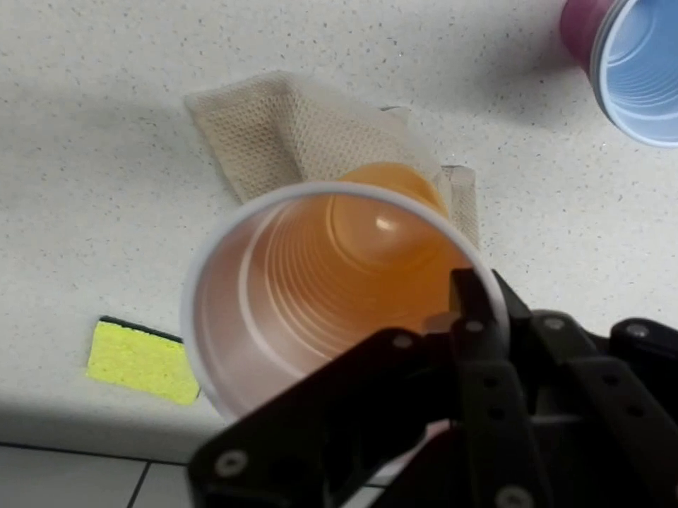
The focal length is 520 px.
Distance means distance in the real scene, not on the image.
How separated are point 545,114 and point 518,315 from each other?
29.4 cm

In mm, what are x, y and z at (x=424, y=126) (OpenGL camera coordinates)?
(66, 98, -392)

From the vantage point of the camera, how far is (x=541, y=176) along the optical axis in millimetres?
404

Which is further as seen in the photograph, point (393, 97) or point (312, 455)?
point (393, 97)

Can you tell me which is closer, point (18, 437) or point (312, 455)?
point (312, 455)

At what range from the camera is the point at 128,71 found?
1.301 ft

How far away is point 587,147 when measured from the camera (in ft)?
1.268

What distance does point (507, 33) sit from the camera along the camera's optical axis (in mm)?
351

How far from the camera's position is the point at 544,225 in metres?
0.426

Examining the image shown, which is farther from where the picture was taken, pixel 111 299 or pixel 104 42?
pixel 111 299

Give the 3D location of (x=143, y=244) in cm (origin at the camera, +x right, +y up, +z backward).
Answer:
(-17.2, 0.8, -47.8)

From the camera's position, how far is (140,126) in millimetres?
419

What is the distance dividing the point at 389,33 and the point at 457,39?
0.048 metres

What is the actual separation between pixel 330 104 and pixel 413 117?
6.3 cm

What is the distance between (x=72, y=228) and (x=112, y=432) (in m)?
0.270

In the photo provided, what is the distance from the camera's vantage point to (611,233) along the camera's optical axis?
0.424 m

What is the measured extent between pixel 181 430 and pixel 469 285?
540 mm

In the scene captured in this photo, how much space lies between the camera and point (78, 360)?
22.17 inches

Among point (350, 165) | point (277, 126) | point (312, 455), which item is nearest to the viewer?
point (312, 455)

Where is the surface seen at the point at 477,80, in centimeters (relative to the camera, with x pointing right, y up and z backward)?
(10.1, 12.7, -37.0)

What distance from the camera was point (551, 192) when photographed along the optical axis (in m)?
0.410

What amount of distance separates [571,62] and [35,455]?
0.700m

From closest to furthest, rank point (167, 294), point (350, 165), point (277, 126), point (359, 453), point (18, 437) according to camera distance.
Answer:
point (359, 453)
point (350, 165)
point (277, 126)
point (167, 294)
point (18, 437)
